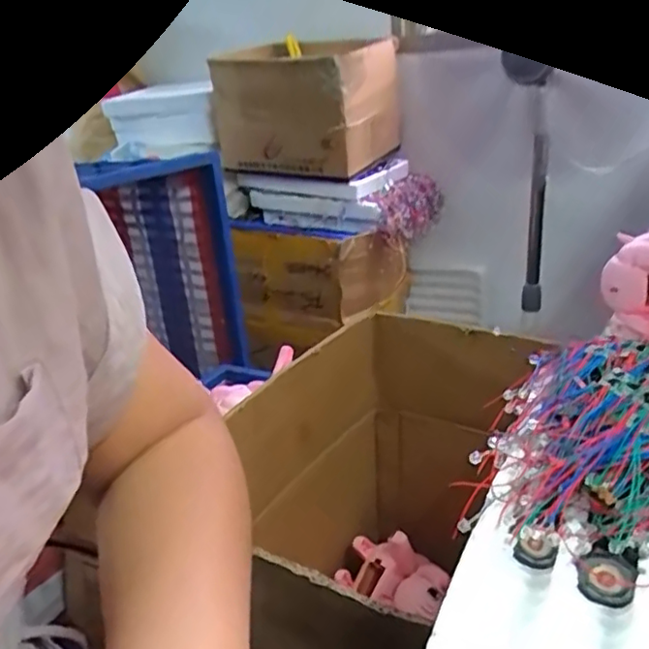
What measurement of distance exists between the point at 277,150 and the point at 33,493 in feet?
4.376

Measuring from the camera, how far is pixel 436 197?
5.182 ft

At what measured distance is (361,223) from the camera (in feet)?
4.740

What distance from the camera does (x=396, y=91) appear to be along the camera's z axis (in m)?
1.616

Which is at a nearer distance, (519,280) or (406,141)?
(519,280)

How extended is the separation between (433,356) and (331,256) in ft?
2.093

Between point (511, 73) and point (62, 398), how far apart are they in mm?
1192

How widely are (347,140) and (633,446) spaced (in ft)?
4.012

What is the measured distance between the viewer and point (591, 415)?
0.334 meters

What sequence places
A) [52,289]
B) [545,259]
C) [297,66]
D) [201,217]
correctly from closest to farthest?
[52,289] → [201,217] → [297,66] → [545,259]

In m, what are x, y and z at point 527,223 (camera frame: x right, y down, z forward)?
(0.451, -0.225, 1.384)

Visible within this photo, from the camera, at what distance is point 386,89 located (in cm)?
156.9

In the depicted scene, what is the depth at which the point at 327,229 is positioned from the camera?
4.860 ft

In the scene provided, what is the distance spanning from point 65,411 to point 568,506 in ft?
0.748

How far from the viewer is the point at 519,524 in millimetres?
292

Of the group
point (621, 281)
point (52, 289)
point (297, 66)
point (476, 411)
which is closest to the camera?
point (52, 289)

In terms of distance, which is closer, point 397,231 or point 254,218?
point 397,231

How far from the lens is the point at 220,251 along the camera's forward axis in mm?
1248

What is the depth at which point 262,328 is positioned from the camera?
149.3cm

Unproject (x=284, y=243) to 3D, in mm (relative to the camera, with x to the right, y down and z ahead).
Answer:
(-95, -191, 1471)

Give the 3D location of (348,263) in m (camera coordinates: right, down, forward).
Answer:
(0.055, -0.141, 1.447)

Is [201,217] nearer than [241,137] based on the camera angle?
Yes

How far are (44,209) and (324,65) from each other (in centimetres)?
123.8
